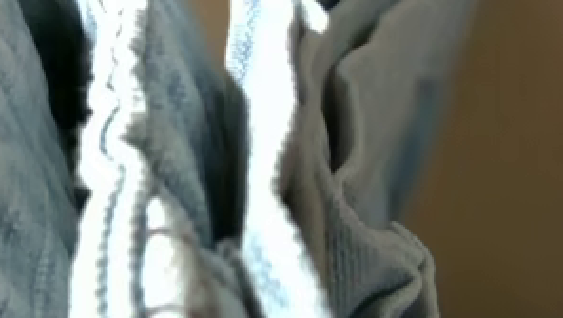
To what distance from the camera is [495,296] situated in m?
0.391

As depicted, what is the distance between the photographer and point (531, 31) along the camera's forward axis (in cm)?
24.4

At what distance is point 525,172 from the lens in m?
0.303

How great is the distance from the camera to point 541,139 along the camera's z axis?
0.931ft

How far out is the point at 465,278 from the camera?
1.265ft

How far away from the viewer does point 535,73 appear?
258 mm

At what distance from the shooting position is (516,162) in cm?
30.0

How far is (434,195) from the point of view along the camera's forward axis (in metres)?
0.335

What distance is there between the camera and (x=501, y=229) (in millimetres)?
342
